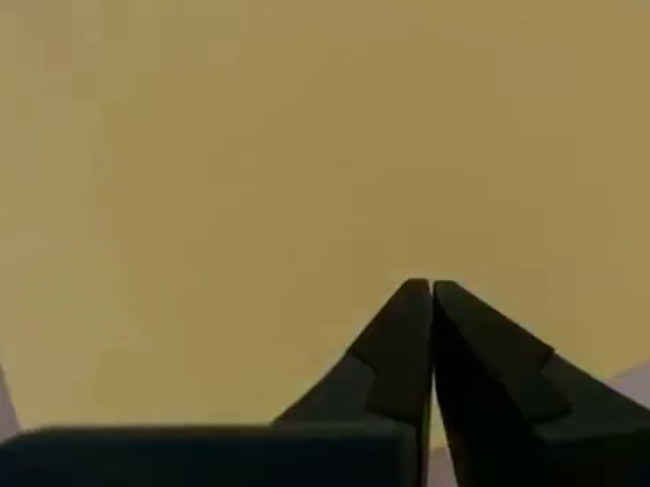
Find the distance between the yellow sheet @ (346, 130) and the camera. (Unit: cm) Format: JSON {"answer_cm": 19.8}
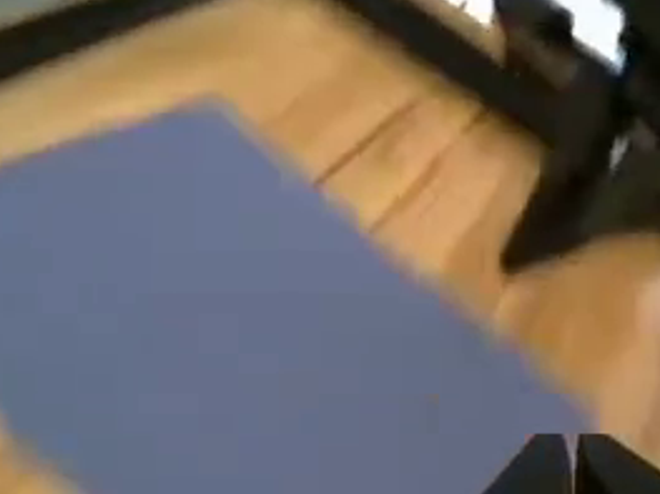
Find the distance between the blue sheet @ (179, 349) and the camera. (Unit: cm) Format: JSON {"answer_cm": 37.4}
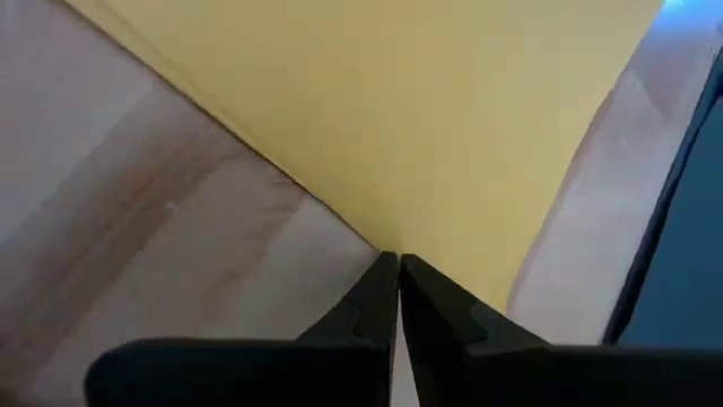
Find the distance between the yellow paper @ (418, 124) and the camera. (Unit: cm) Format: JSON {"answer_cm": 12.2}
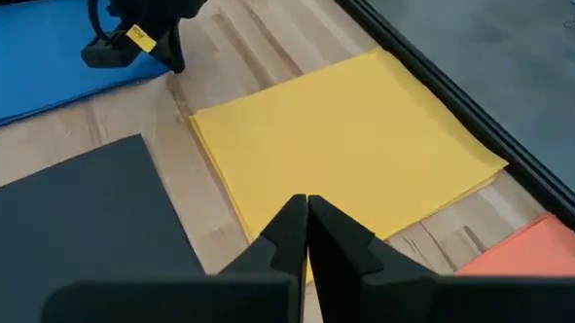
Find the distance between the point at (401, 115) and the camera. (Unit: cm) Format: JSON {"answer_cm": 41.0}
